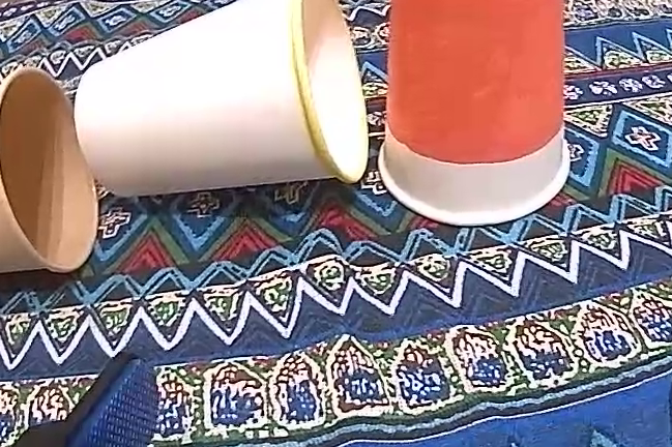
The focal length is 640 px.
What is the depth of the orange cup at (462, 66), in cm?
20.4
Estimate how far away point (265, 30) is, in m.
0.182
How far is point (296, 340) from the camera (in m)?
0.176
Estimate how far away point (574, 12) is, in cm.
34.5
